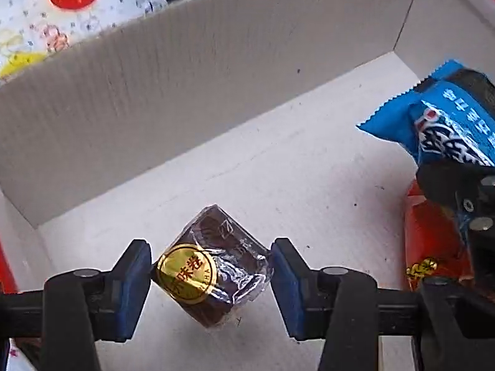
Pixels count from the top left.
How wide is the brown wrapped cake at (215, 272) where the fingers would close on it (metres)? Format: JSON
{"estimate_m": 0.030}

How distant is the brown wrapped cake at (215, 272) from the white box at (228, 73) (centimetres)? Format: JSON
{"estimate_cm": 12.8}

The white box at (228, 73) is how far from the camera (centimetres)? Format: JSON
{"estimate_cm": 24.2}

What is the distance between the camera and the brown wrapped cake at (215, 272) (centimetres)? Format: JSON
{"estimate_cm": 13.9}

